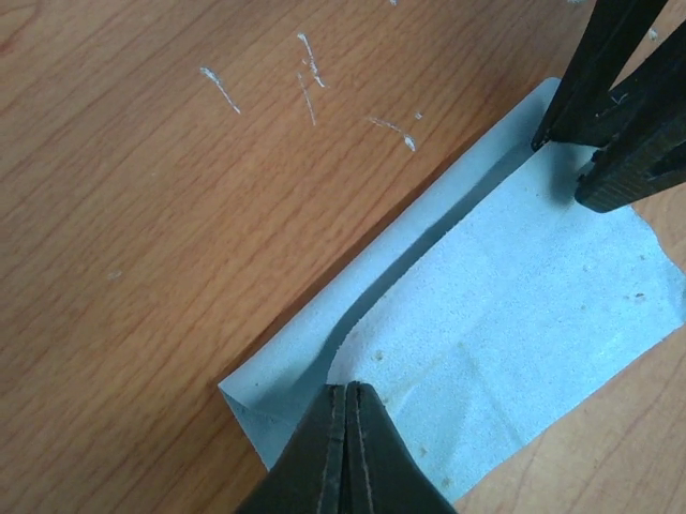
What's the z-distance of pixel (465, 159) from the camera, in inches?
It's 5.1 inches away.

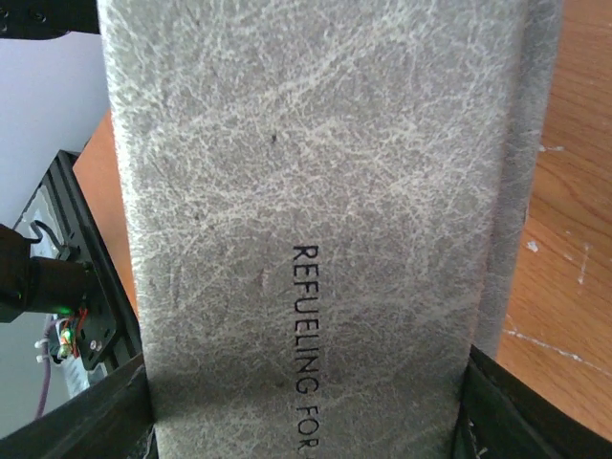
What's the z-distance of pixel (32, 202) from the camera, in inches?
It's 25.2 inches away.

